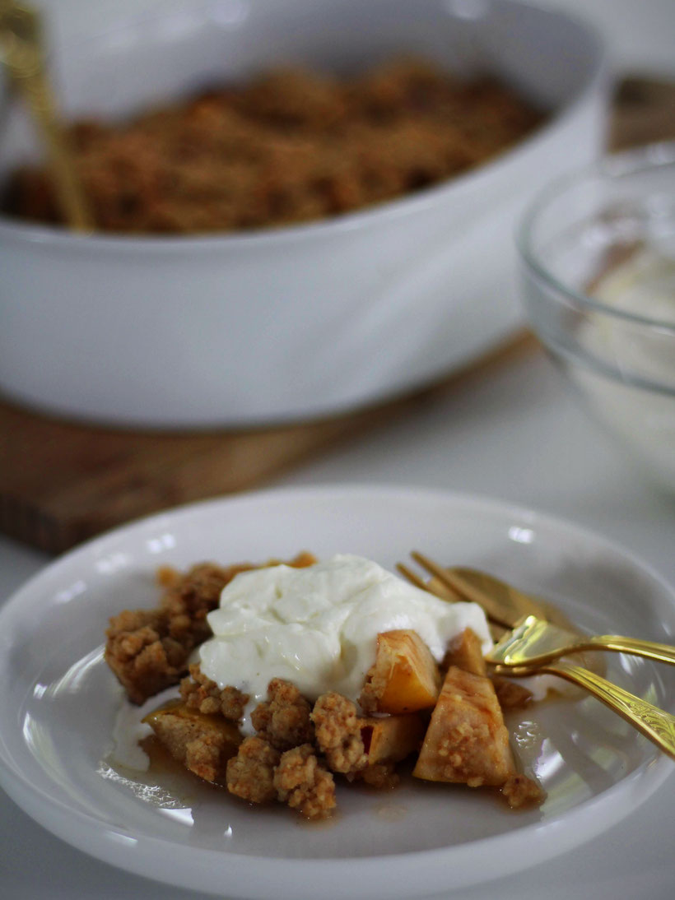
width of the gold fork tine at pixel (444, 595) in scene (cm) = 0.4
the whipped cream dollop at pixel (321, 628) overall length (cm) = 7.3
the gold fork tine at pixel (444, 595) vs the baked crumble in dish at pixel (281, 149) nearer = gold fork tine
